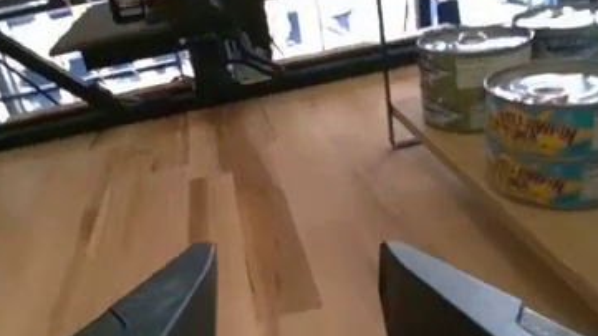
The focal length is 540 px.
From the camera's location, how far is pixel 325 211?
0.447 metres

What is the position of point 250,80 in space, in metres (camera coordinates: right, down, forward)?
(-0.068, -0.122, 0.747)

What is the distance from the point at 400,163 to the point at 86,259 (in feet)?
0.948

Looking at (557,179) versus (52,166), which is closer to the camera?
(557,179)

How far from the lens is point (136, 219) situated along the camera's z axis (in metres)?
0.479

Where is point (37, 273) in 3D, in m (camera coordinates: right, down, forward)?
(-0.212, 0.086, 0.418)

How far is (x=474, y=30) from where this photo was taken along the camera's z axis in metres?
0.466

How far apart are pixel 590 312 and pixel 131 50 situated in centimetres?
92.1

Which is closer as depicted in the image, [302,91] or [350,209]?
[350,209]

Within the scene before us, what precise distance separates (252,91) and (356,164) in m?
0.279

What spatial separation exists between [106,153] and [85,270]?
0.259 metres

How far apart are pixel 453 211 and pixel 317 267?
118 millimetres

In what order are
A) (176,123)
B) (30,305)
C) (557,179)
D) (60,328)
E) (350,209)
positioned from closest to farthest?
1. (557,179)
2. (60,328)
3. (30,305)
4. (350,209)
5. (176,123)

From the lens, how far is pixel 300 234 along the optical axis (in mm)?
421

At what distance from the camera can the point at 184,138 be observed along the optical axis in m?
0.645

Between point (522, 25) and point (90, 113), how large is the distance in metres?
0.544

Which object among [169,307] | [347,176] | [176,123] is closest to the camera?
[169,307]

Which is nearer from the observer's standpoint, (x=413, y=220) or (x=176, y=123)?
(x=413, y=220)

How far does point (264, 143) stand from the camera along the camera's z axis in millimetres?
597

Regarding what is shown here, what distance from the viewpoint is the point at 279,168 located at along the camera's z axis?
1.754 feet

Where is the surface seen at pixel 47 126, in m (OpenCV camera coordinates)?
(-0.345, -0.057, 0.709)

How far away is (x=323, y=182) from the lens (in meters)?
0.493

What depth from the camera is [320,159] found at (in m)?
0.537
